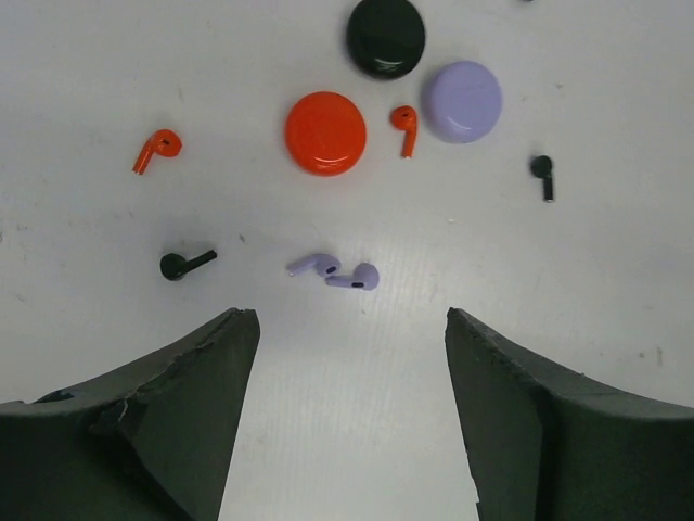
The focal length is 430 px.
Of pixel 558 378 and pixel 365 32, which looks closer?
pixel 558 378

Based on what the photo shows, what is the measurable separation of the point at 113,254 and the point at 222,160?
0.09 m

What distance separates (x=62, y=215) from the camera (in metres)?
0.24

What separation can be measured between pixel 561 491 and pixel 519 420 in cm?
1.6

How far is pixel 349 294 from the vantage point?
0.28 metres

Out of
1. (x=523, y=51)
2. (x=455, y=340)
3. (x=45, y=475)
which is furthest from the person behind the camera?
(x=523, y=51)

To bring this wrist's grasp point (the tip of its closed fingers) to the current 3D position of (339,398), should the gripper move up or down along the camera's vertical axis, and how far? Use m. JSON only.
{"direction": "down", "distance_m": 0.070}

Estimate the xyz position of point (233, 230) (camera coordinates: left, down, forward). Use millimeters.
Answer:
(69, -21, 258)

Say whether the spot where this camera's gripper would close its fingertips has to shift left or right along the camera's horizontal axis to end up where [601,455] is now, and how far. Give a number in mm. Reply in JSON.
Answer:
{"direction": "right", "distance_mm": 33}

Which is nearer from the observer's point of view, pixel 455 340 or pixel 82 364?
pixel 455 340

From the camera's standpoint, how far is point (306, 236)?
0.875ft

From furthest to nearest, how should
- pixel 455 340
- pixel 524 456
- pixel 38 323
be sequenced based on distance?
pixel 38 323, pixel 455 340, pixel 524 456

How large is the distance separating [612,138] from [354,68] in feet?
0.62

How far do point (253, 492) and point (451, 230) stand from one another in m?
0.21

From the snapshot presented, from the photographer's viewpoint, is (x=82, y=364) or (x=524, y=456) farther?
(x=82, y=364)

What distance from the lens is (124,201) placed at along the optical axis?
0.25 metres

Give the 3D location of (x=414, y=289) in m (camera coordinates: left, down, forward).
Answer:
(-0.044, 0.016, 0.282)

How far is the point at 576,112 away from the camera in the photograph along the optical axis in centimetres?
29.2

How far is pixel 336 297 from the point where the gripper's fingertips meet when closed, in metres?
0.12

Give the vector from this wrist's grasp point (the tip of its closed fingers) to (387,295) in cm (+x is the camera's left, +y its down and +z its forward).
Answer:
(-2.6, 0.2, 13.0)

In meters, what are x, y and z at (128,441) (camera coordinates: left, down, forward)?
(0.035, 0.028, 0.068)

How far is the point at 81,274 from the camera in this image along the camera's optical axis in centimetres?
24.5

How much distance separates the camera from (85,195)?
242 mm

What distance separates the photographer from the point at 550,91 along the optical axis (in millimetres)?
288

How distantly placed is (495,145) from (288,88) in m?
0.14

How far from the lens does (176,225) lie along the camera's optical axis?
0.828ft

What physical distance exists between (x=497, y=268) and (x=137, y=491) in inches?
10.31
